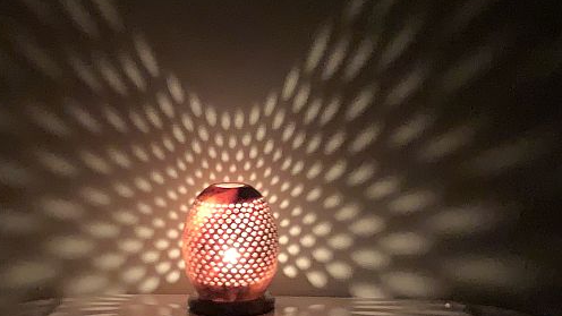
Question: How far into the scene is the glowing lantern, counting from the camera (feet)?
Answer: 5.1 ft.

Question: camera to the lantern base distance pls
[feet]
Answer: 5.1 ft.

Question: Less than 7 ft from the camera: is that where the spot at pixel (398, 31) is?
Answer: Yes.

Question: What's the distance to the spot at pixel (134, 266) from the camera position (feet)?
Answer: 5.6 ft.

